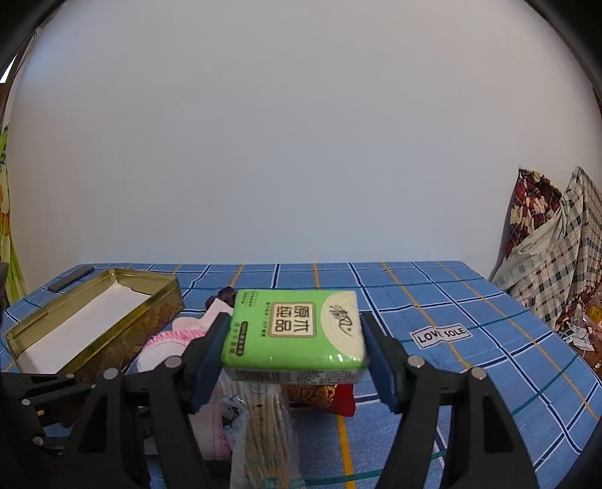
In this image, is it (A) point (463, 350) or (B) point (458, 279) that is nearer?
(A) point (463, 350)

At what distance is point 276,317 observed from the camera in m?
0.105

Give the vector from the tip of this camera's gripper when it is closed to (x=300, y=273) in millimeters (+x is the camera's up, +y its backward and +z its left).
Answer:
(7, -339, -13)

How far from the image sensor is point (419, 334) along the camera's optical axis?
263 mm

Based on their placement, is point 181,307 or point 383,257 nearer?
point 181,307

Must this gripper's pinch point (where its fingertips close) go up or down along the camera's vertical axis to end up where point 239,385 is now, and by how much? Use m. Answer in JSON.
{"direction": "down", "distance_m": 0.047}

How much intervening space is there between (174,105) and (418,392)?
1.979 ft

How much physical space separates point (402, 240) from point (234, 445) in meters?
0.521

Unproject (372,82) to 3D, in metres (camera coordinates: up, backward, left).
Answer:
(0.384, -0.376, -0.173)

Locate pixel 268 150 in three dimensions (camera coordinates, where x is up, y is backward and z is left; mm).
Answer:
(222, -437, 50)

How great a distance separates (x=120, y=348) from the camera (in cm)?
19.4

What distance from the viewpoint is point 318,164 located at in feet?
1.467

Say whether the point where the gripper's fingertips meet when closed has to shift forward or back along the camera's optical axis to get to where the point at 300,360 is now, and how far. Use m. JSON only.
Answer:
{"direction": "back", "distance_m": 0.041}

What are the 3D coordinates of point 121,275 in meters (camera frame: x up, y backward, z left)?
(-0.034, -0.364, 0.339)

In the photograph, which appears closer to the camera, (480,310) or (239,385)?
(239,385)

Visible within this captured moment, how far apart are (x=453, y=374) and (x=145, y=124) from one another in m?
0.650

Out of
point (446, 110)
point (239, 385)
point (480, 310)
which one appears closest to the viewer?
point (239, 385)

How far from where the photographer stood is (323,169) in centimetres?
45.1

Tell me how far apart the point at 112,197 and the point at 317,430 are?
660 mm

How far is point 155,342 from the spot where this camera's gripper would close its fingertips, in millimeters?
100

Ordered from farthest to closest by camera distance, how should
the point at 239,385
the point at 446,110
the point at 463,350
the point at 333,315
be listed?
the point at 446,110, the point at 463,350, the point at 239,385, the point at 333,315

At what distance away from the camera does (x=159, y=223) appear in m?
0.487

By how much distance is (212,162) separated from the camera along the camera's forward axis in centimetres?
44.3

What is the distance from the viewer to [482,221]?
1.583ft

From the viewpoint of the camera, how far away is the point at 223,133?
423 millimetres

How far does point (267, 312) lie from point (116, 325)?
21.0 cm

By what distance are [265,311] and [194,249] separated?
45.7cm
